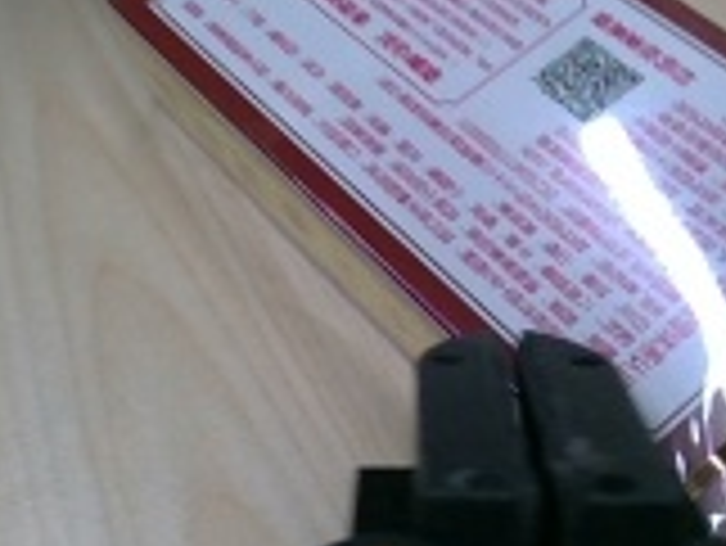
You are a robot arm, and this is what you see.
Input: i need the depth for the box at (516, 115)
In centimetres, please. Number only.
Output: 13.2
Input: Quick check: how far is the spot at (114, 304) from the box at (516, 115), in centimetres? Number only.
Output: 7.0
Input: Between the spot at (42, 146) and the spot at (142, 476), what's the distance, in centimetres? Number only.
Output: 6.7
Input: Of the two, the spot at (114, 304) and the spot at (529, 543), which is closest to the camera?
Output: spot at (529, 543)
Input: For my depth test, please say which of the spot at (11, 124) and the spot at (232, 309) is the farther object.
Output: spot at (11, 124)
